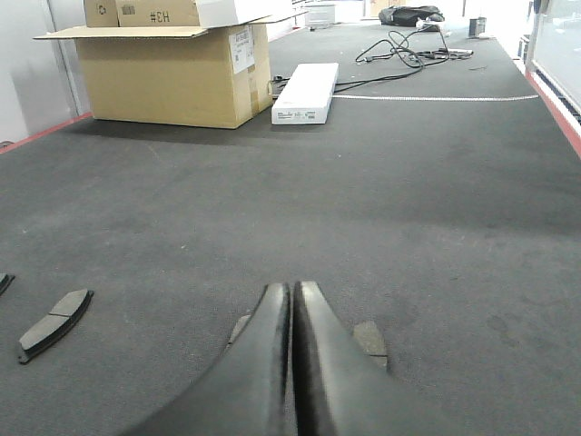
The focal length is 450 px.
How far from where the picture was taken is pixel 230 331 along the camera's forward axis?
19.52 inches

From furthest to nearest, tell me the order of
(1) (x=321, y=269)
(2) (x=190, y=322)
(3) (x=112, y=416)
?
(1) (x=321, y=269) > (2) (x=190, y=322) > (3) (x=112, y=416)

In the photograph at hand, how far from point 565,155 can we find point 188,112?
86.6 centimetres

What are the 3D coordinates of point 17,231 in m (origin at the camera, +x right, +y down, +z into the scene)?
(-0.440, 0.045, 0.732)

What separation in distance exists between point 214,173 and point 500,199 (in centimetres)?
52.7

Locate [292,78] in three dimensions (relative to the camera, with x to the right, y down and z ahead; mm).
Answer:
(11, -395, 1418)

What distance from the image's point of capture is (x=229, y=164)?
0.94m

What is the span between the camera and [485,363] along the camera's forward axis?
1.435 ft

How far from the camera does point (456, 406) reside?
1.303ft

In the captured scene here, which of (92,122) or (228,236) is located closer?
(228,236)

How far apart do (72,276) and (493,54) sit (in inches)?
72.83

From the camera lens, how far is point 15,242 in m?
0.70

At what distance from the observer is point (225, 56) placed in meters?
1.06

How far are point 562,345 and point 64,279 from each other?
59.6 centimetres

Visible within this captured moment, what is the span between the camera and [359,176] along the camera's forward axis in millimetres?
848

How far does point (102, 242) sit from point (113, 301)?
0.509ft

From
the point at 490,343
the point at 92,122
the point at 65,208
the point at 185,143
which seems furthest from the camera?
the point at 92,122

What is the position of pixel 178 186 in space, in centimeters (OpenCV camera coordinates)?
(-21.2, -3.2, 85.6)

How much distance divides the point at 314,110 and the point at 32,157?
68.3cm

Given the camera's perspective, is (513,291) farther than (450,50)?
No

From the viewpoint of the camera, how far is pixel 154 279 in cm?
59.1

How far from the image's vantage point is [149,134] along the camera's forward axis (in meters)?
1.16

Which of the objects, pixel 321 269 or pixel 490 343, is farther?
pixel 321 269
